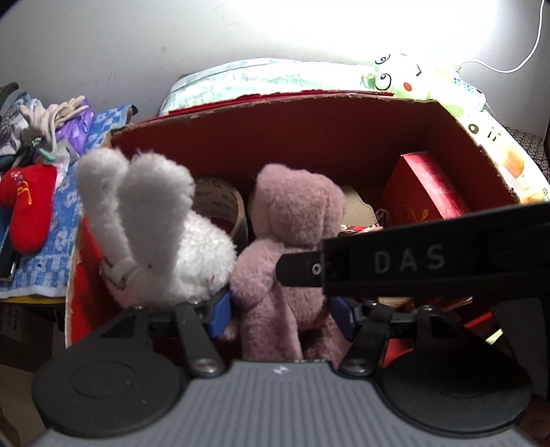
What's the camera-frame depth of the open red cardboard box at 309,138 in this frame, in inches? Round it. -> Looks like 8 inches.
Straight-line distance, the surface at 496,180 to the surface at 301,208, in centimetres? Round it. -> Estimated: 16 centimetres.
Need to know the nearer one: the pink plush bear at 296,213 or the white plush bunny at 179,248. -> Closer: the white plush bunny
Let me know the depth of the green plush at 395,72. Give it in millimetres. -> Depth: 371 millimetres.
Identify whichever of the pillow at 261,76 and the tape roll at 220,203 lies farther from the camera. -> The pillow is further away.
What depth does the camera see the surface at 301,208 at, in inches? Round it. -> Estimated at 6 inches.
